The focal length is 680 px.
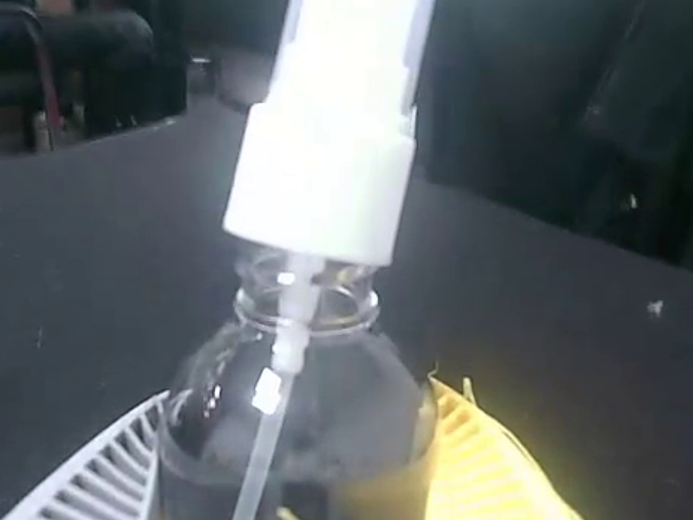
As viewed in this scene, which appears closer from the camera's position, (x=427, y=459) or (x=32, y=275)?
(x=427, y=459)

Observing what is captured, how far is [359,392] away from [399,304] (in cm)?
22.2

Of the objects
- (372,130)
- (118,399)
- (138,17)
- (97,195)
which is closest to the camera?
(372,130)

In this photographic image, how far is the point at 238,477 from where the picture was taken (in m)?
0.092

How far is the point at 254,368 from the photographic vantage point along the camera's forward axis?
9.6cm

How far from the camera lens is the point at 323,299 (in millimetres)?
94

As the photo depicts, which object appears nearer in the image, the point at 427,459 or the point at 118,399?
the point at 427,459

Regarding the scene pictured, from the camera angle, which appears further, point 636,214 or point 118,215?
point 636,214

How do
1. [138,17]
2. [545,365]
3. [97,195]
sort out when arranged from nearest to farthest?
[545,365]
[97,195]
[138,17]

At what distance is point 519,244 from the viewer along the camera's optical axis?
38.8cm

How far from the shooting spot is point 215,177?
1.364 ft

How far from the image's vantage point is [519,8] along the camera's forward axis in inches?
18.53

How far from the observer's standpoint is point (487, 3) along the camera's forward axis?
497mm

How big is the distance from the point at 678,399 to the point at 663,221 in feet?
0.620

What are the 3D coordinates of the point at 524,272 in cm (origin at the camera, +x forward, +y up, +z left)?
(36.0, -0.7, -9.2)

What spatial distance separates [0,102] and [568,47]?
1.160 metres

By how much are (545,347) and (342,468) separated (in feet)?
0.755

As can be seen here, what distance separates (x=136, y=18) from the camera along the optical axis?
148.7 centimetres

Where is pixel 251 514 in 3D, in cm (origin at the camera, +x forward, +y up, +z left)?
(9.2, -3.5, 1.3)

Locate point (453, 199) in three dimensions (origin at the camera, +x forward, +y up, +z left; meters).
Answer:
(0.429, 0.037, -0.066)

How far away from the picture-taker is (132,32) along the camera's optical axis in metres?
1.470

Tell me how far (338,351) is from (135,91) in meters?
1.572
